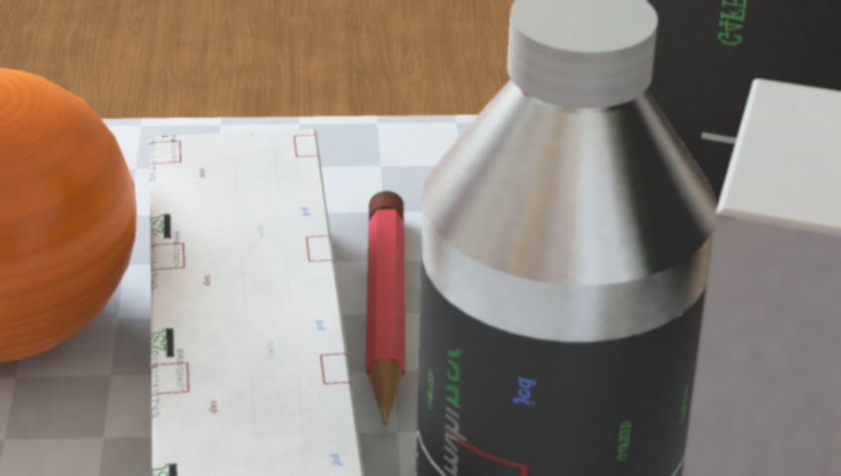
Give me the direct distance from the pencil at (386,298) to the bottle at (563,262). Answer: 154 mm
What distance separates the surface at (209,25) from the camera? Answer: 2034 mm
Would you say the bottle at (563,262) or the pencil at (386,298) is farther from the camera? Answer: the pencil
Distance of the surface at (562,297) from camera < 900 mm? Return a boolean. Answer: true
